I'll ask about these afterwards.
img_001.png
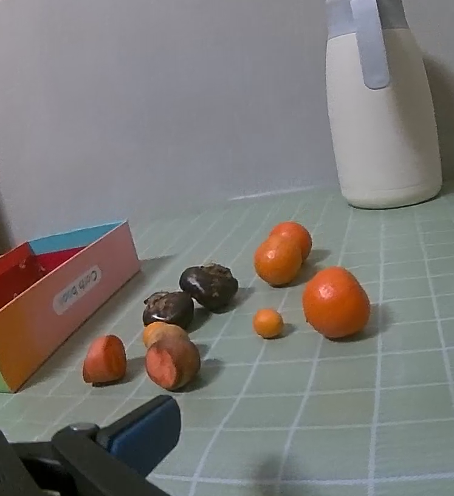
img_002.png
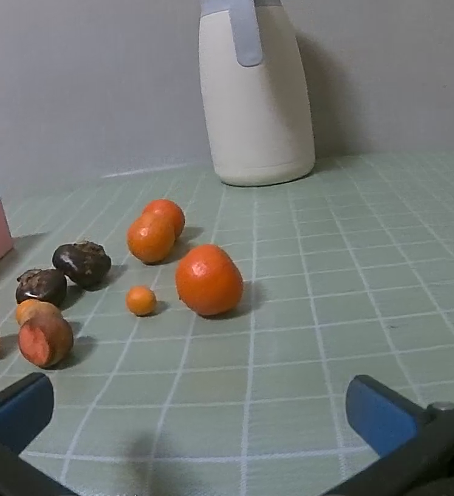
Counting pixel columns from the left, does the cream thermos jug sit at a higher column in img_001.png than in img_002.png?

Yes

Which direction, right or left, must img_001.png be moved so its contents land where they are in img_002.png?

Left

